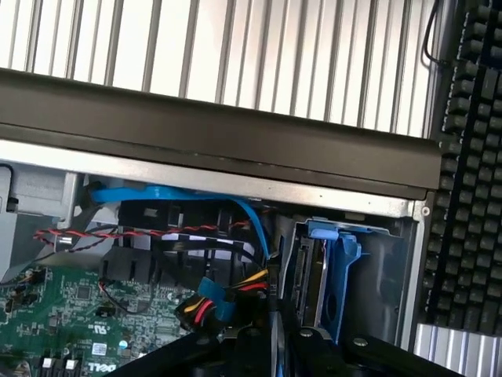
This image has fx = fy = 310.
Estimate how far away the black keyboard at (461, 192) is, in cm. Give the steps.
Real size ~ 33.9 cm
Endpoints: (461, 26), (461, 329)
Apparent size = 329 - 26 = 303 px
Depth = focal length * real size / apparent size = 310 * 33.9 / 303 = 34.7 cm
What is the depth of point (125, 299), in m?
0.308
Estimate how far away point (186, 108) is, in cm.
16.3
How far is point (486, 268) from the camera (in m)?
0.336
